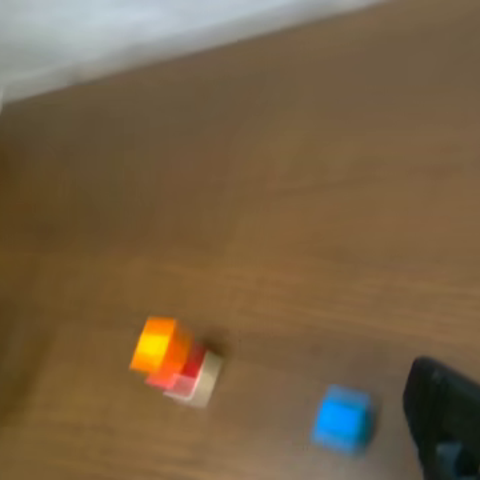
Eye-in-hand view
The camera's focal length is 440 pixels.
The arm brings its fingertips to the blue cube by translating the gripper 3.5 in to the right, 5.7 in down and 4.4 in forward.
